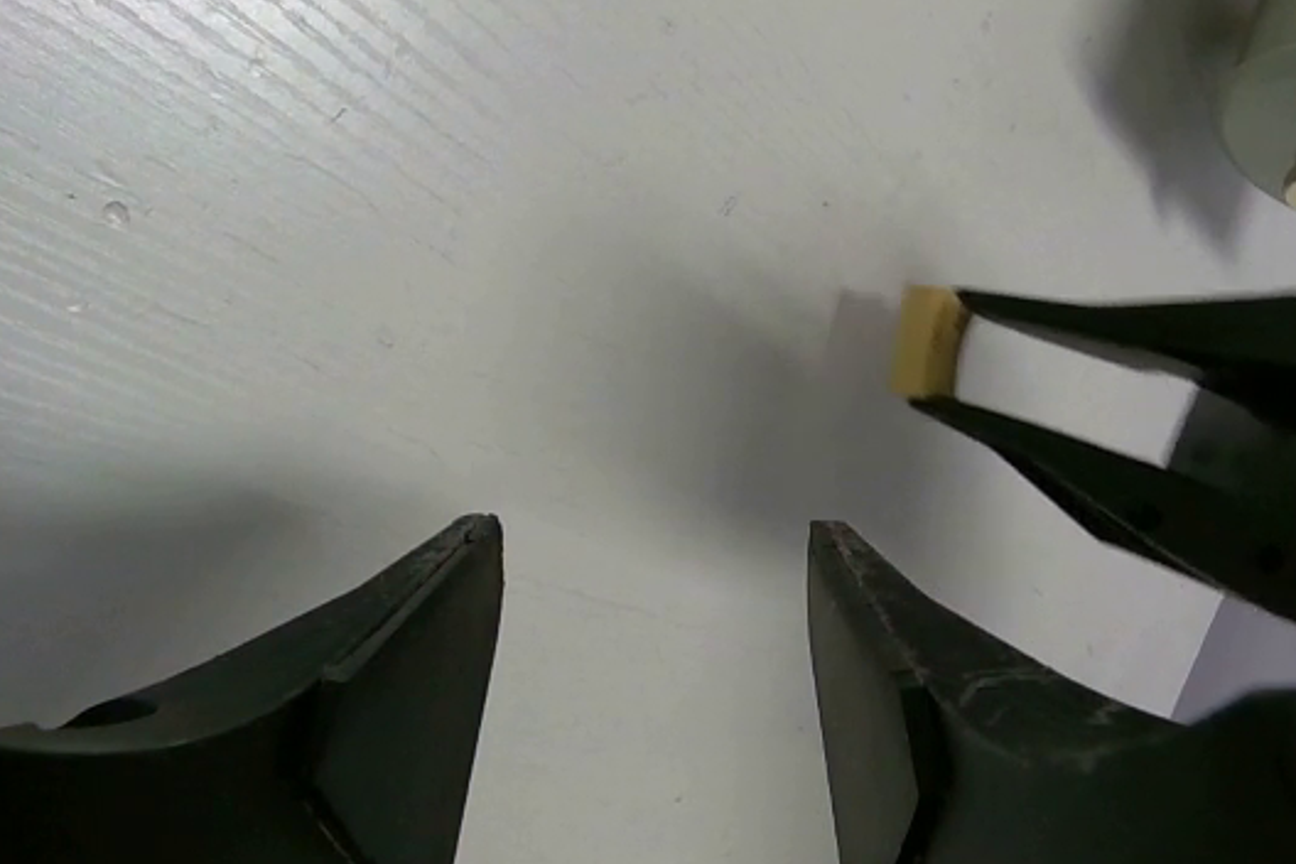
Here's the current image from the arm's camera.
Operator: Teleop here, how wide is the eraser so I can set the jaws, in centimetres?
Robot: 1.8 cm
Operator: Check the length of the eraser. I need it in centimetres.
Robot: 3.2 cm
